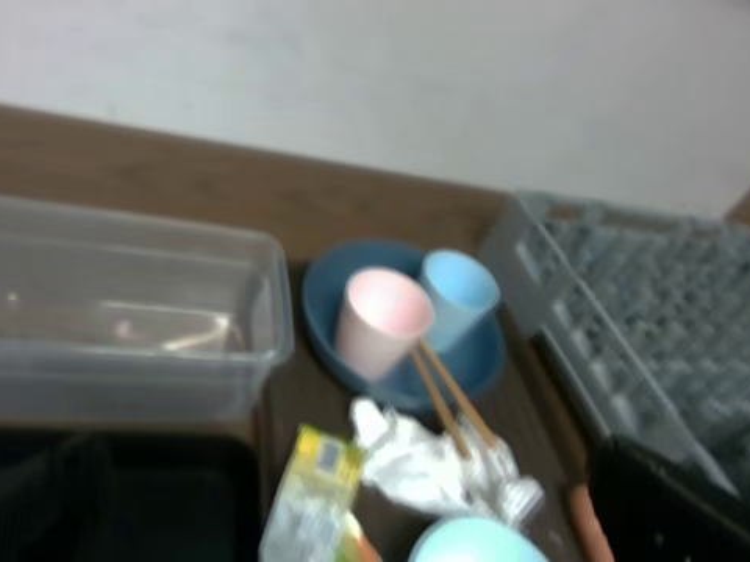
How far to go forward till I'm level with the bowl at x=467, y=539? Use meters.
For the fingertips to be even with the bowl at x=467, y=539, the arm must advance 0.171 m.

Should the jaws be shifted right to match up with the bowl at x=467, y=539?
yes

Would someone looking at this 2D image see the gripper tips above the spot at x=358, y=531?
Yes.

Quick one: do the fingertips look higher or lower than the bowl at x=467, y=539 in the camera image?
The fingertips are higher in the camera image.

